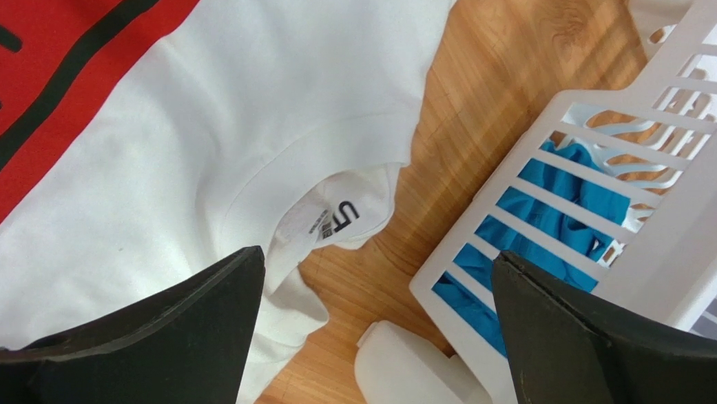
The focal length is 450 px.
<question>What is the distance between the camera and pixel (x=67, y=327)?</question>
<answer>20.3 cm</answer>
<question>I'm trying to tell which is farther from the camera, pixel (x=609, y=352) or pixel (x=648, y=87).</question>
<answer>pixel (x=648, y=87)</answer>
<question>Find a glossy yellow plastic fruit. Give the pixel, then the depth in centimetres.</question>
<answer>not in frame</answer>
